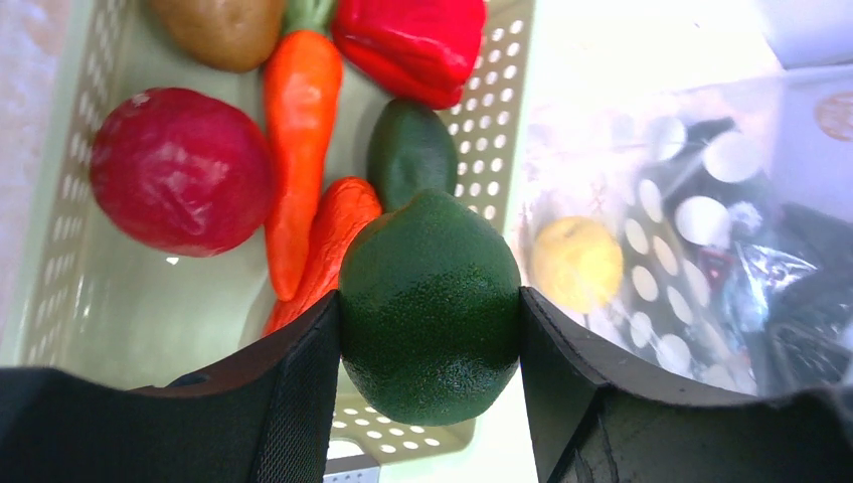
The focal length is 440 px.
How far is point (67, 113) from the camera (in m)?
0.140
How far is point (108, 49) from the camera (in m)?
0.180
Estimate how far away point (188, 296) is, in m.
0.231
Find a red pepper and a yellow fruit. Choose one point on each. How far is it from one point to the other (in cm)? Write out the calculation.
Red pepper: pixel (409, 40), depth ≈ 23.7 cm
Yellow fruit: pixel (575, 247), depth ≈ 35.6 cm
Difference across the image ≈ 17.3 cm
Depth difference = 35.6 - 23.7 = 11.9 cm
Total distance = √(difference across the image² + depth difference²) = √(17.3² + 11.9²) = 21.0 cm
